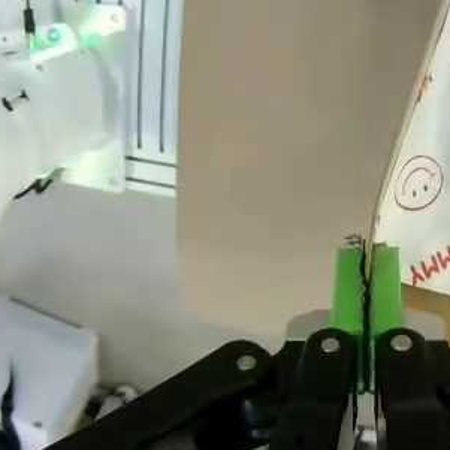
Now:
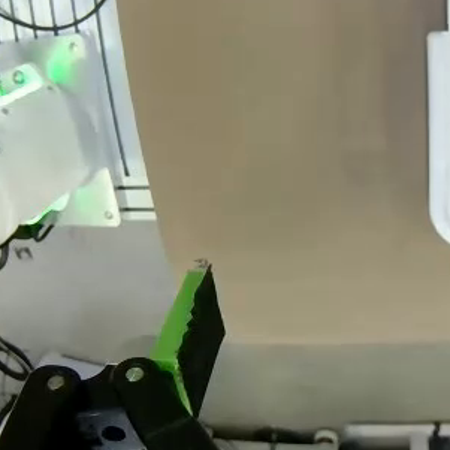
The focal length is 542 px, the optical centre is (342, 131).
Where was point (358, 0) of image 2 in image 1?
[405, 44]
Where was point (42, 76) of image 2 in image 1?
[77, 39]
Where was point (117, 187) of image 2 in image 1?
[127, 157]
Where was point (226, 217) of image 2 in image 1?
[241, 209]
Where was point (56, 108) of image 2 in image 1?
[87, 73]
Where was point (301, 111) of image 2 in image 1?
[332, 129]
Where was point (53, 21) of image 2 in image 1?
out of view
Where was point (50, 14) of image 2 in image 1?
out of view
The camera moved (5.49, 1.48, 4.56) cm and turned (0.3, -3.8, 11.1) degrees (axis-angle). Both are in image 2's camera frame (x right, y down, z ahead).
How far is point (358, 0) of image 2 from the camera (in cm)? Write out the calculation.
Match in image 1: (405, 44)
Lens distortion: small
Without the rotation = (405, 44) rotated by (-0.3, 3.8, -11.1) degrees = (424, 32)
Disparity in x = 424 - 358 = 66 px
Pixels from centre = 424 - 342 = 82 px
Depth = (focal length × move right - pixels from centre × move ahead) / disparity = (542 × 5.49 - 82 × 4.56) / 66 = (2975.58 - 373.92) / 66 = 2601.66 / 66 = 39.4 cm
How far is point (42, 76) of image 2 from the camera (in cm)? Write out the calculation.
Match in image 1: (77, 39)
Lens distortion: too large to triangulate
Depth ≈ 55.3 cm
